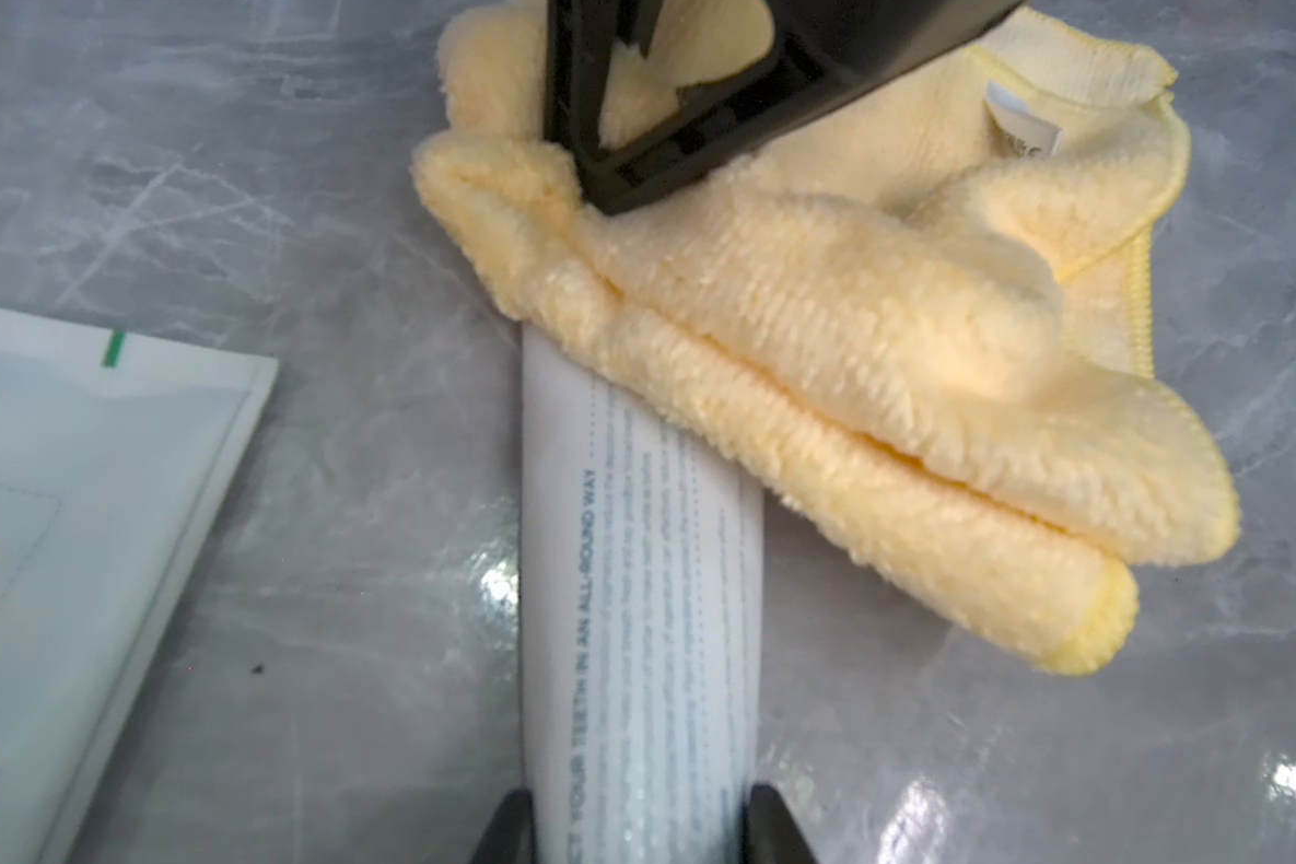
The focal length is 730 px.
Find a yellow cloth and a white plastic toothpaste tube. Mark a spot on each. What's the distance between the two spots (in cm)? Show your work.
Yellow cloth: at (875, 307), depth ≈ 10.1 cm
White plastic toothpaste tube: at (641, 517), depth ≈ 10.7 cm
Gap across the image ≈ 4.3 cm
Depth gap = 10.7 − 10.1 = 0.6 cm
Straight-line distance = √(gap across the image² + depth gap²) = √(4.3² + 0.6²) = 4.3 cm
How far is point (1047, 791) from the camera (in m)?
0.117
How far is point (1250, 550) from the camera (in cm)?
14.5
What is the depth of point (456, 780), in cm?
10.1
